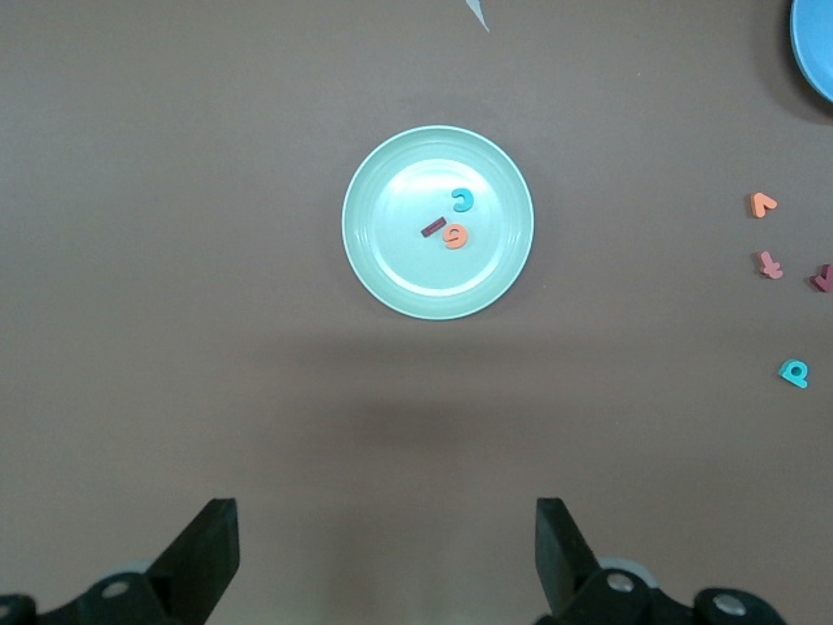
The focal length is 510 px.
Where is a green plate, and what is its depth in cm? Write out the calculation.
Pixel: (400, 189)
Endpoints: (437, 126), (437, 319)
Apparent size = 319 - 126 = 193 px
Physical size ~ 19.7 cm
Distance from the camera = focal length * physical size / apparent size = 510 * 19.7 / 193 = 52.1 cm
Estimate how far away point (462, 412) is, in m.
0.579
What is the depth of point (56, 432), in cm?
59.9
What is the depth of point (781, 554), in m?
0.596
